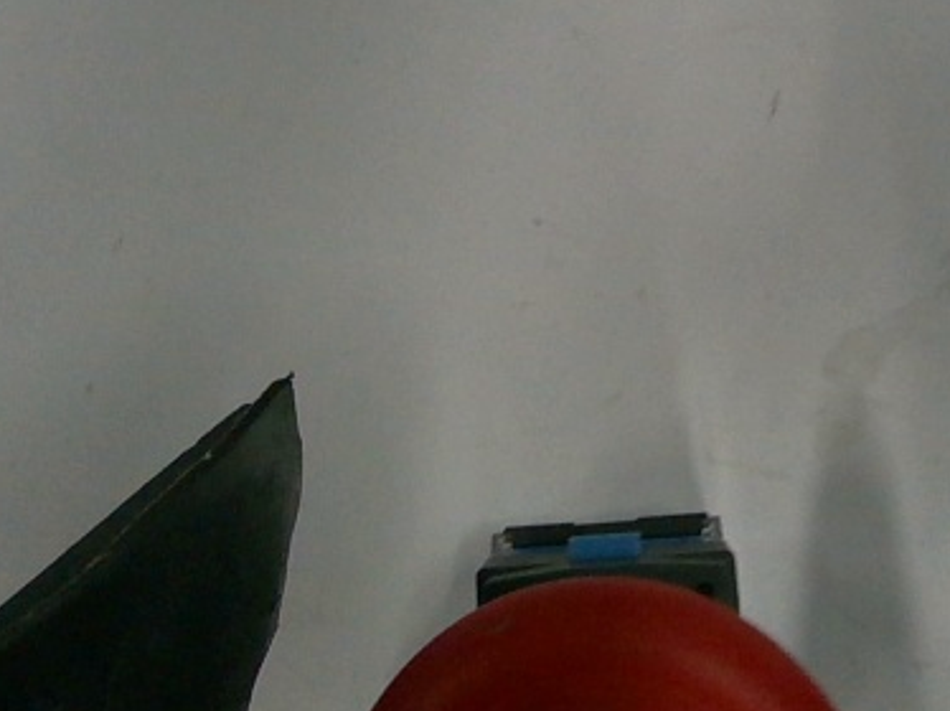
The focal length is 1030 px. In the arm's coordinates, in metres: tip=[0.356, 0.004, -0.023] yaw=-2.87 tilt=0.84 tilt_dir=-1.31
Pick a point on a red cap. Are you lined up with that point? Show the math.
Red cap: at (582, 684)
Where the gripper would land if lowered vertically: (684, 467)
Error right in the image ≈ -0.012 m
Error up in the image ≈ -0.020 m
Image right, in the arm's axes = (cos(yaw), sin(yaw)) = (cos(-2.87), sin(-2.87)) = (-0.963, -0.268)
Image up, in the arm's axes = (-sin(yaw), cos(yaw)) = (0.268, -0.963)
Move = error right * image right + error up * image up = -0.012 * (-0.963, -0.268) + (-0.020) * (0.268, -0.963) = (0.006, 0.022) m
Target = tip + move = (0.356, 0.004) + (0.006, 0.022) = (0.362, 0.026) m
Length of the move = sqrt(0.006^2 + 0.022^2) = 0.023 m
Lined up (within 0.02 m)? 0.023 >= 0.02, so no
